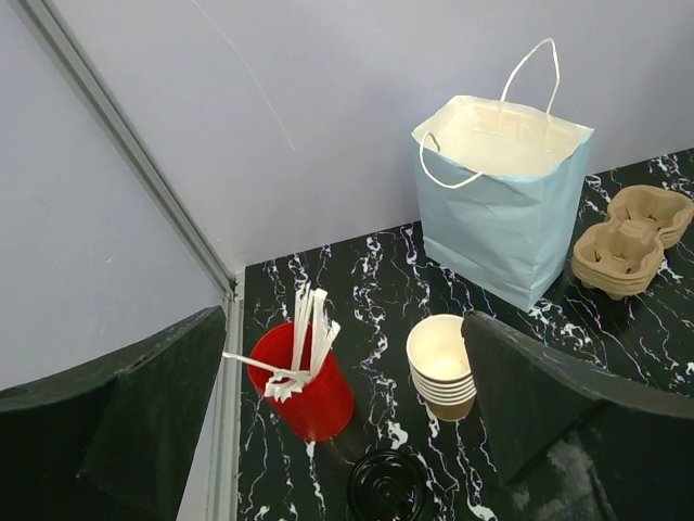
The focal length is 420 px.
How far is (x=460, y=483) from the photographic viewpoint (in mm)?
533

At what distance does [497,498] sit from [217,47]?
691mm

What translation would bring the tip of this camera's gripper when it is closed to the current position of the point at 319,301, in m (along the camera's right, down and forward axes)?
(-0.034, 0.026, 0.374)

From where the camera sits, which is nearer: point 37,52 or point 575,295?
point 37,52

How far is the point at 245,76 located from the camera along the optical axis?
610 mm

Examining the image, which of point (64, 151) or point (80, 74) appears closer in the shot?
point (64, 151)

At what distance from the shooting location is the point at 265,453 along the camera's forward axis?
2.022 feet

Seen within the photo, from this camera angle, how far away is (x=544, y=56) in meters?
0.655

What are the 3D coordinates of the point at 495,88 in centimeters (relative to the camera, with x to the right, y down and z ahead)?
(23.8, -28.6, 68.2)

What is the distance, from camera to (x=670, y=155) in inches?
32.49

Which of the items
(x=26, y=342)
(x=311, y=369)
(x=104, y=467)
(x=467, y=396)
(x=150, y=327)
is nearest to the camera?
(x=104, y=467)

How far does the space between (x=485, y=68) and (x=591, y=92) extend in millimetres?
208

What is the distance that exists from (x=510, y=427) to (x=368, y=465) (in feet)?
1.391

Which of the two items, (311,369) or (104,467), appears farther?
(311,369)

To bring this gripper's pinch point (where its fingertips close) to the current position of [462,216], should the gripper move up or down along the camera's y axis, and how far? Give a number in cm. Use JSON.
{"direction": "up", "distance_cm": 8.9}

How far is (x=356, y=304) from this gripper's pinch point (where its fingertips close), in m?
0.613

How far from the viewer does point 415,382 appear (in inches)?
20.47

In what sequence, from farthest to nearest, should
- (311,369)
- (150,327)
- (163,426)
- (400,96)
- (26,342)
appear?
(400,96), (150,327), (311,369), (26,342), (163,426)

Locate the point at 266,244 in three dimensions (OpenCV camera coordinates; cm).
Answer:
(-16.6, -4.0, 85.4)

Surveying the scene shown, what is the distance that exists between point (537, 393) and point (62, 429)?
90 mm

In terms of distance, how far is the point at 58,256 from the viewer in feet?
1.518

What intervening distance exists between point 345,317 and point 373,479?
307 millimetres

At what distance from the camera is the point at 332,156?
72.9 centimetres

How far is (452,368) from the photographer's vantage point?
0.474 m

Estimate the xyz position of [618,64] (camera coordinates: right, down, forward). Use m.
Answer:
(0.440, -0.326, 0.682)

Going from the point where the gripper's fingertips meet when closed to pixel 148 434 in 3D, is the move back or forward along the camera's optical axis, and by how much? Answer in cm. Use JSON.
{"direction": "back", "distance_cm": 5.5}

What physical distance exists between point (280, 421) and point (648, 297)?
23.41 inches
